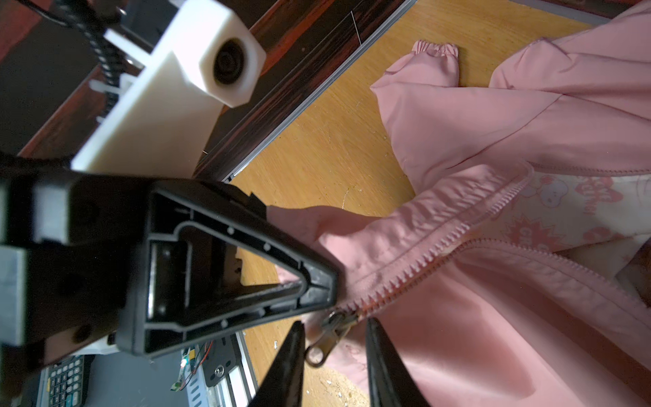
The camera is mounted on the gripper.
From the camera's viewpoint, the closer of the spot at pixel (479, 105) and the spot at pixel (434, 30) is the spot at pixel (479, 105).
Seen from the camera, the spot at pixel (310, 109) lies at a depth of 512mm.
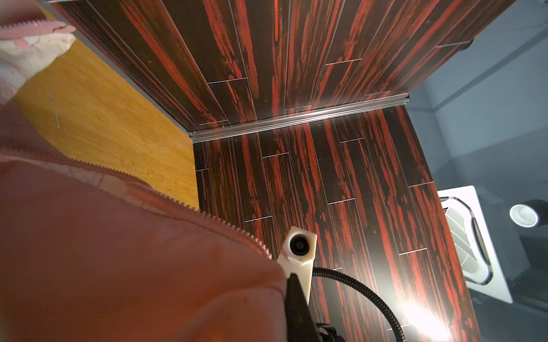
From the camera's viewpoint, the closer of the spot at pixel (192, 11) and the spot at pixel (285, 306) is the spot at pixel (285, 306).
Seen from the camera, the spot at pixel (338, 255) lies at a depth of 723mm.
